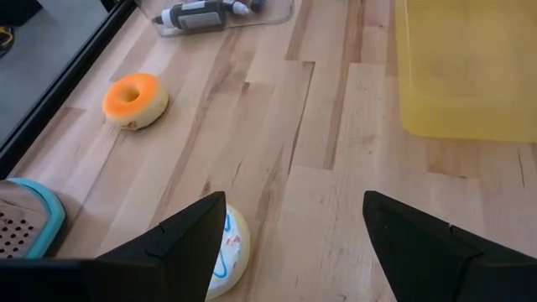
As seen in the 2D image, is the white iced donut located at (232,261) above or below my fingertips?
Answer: Below
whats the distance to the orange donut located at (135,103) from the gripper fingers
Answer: Roughly 11.7 inches
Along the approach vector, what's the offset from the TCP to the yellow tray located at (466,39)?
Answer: Roughly 10.5 inches
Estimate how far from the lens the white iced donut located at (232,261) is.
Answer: Roughly 8.7 inches
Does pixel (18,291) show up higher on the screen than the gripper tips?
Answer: No
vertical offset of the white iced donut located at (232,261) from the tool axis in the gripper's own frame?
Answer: Down by 4.0 inches
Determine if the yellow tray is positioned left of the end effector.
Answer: No
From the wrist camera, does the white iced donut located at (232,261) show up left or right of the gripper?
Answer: Left
